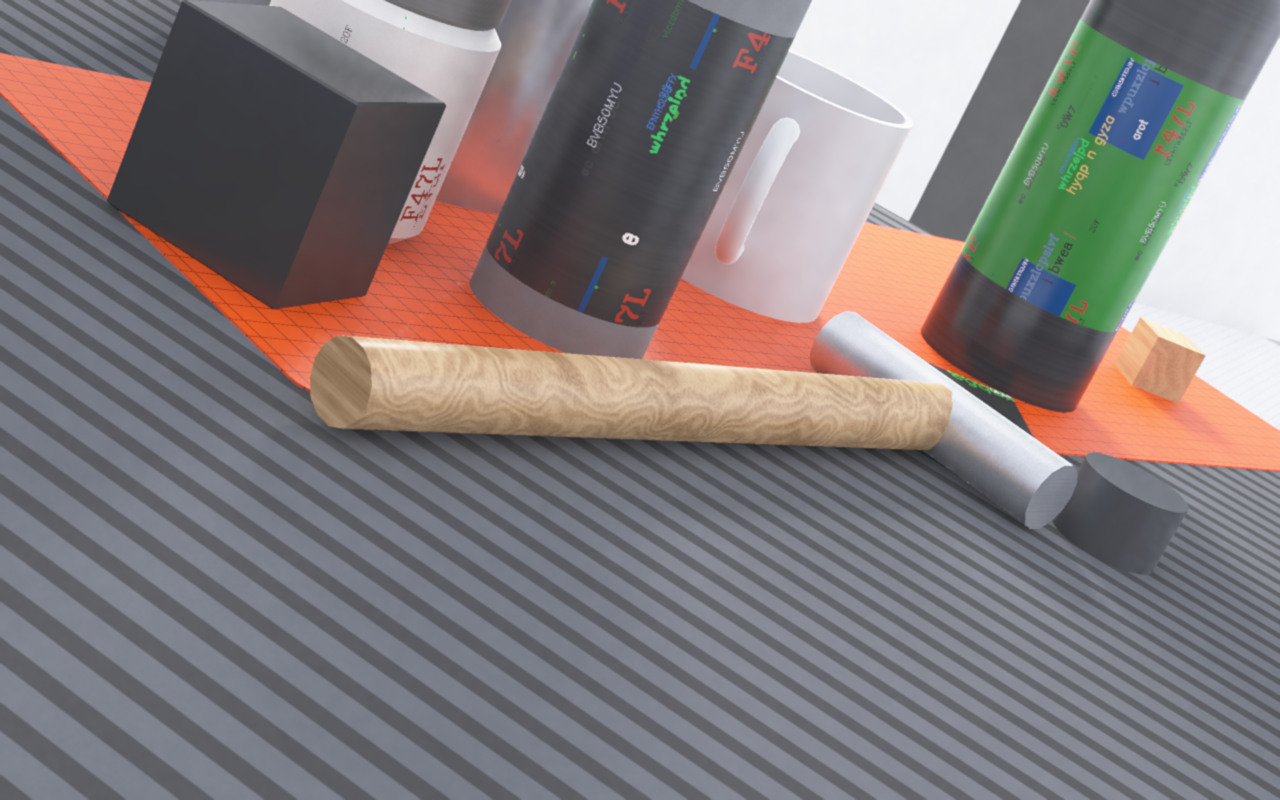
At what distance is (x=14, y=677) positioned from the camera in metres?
0.417

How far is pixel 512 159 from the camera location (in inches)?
32.79

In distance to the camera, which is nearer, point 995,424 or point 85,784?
point 85,784

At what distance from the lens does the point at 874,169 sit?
0.868 meters

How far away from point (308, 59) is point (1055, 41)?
249.2 cm

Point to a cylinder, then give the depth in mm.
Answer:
(1121, 514), 774 mm

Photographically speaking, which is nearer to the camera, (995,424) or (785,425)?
(785,425)

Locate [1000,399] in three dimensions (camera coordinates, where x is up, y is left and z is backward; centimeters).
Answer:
(0.0, -15.0, -91.4)

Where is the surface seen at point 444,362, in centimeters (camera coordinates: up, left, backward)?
(1.0, 5.3, -59.8)

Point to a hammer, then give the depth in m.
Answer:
(698,404), 0.678 m

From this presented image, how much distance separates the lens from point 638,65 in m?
0.698

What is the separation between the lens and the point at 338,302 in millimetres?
679

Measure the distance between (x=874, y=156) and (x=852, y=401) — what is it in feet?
0.515

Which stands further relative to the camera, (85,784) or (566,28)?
(566,28)

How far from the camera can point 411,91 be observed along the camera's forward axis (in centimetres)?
66.6

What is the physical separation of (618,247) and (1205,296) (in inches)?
179.42

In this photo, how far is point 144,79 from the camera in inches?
31.75

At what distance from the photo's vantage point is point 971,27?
4270 millimetres

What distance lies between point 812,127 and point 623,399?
0.234 metres
